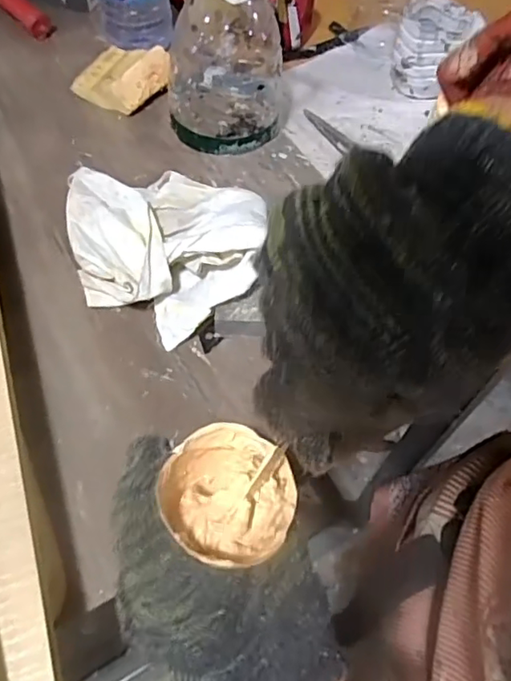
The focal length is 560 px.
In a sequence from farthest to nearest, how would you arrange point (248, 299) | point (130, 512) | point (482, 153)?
point (248, 299) → point (130, 512) → point (482, 153)

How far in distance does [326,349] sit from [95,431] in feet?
0.787

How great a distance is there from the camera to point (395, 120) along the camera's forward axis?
536 mm

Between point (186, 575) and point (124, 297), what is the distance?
0.701 feet

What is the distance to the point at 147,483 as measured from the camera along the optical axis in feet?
0.763

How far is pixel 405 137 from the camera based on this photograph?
52.4 centimetres

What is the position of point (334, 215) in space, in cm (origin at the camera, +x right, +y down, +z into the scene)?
(2.5, -4.2, 17.4)

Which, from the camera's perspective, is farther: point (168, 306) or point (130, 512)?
point (168, 306)

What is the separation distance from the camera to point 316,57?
579 mm

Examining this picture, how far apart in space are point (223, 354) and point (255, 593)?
17.9 centimetres

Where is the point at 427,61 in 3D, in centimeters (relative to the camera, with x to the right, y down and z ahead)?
(16.6, -27.6, 51.0)

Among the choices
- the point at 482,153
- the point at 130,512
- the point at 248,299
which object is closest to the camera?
the point at 482,153

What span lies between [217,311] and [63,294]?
11.9 cm

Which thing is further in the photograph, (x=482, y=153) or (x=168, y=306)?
(x=168, y=306)

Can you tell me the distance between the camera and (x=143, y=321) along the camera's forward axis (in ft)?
1.324

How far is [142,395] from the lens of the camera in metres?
0.376

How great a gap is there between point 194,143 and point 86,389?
0.243 metres

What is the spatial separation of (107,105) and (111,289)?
0.225 meters

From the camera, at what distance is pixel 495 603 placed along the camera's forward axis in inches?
10.62

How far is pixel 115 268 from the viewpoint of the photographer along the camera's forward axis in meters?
0.385

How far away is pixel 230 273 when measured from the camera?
1.245 feet

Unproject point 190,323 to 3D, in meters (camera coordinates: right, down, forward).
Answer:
(-0.045, -0.017, 0.385)
